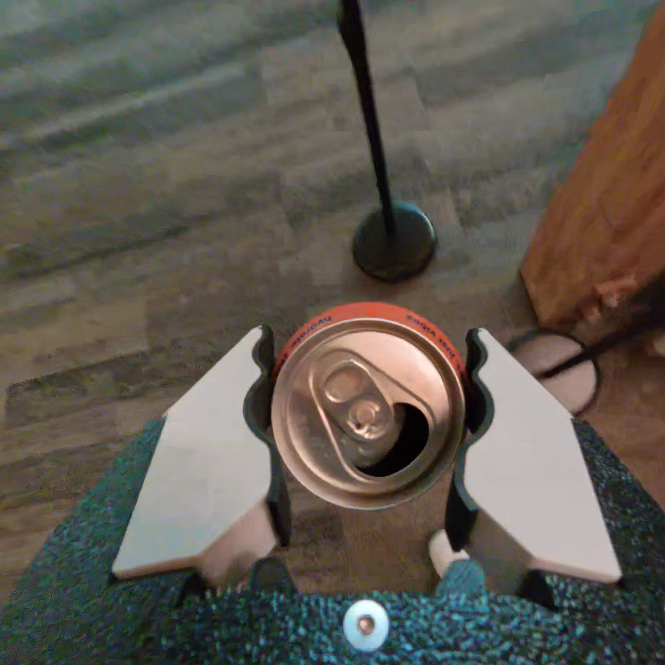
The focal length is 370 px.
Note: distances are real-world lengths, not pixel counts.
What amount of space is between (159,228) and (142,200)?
0.456 feet

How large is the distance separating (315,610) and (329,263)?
1142mm

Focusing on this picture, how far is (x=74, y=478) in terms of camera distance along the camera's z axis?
1.144 m

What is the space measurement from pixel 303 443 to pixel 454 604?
6.8 cm

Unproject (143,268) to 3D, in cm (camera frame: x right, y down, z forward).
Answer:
(-60.5, -19.6, 132.3)

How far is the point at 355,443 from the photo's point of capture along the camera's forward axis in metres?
0.108

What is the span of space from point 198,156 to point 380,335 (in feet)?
4.951

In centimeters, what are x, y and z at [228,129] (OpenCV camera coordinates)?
(-34.6, -69.2, 142.7)

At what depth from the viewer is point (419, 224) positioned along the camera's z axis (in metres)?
1.098

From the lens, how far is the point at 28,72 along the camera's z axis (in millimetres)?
1757

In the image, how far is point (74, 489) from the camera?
1.133 metres

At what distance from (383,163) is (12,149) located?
1572 millimetres

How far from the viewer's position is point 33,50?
1.794 meters

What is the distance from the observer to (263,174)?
1.331 m

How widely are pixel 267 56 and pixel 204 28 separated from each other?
317 millimetres

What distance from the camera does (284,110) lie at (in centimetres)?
139.3

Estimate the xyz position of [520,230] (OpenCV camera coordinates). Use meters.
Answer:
(0.545, -0.286, 1.051)

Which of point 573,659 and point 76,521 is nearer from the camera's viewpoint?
point 573,659

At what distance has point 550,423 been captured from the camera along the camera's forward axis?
0.083m
